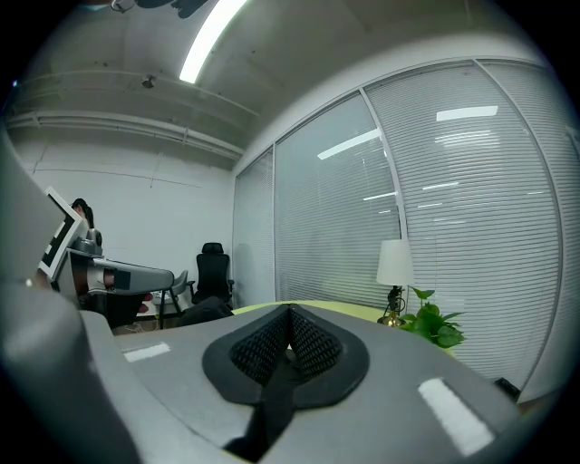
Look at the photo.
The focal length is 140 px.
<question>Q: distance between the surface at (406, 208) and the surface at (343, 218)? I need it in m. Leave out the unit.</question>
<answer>0.4</answer>
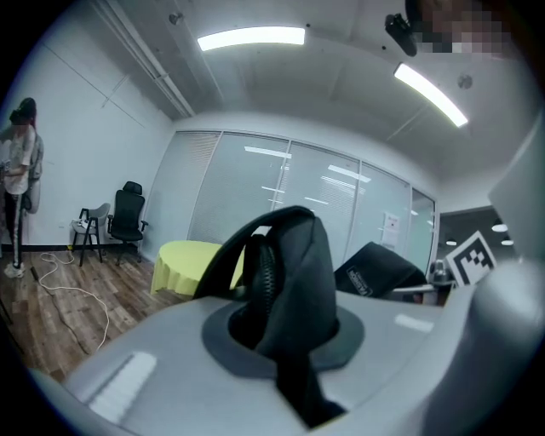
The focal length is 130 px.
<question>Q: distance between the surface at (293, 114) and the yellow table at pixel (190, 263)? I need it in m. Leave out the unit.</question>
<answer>2.5</answer>
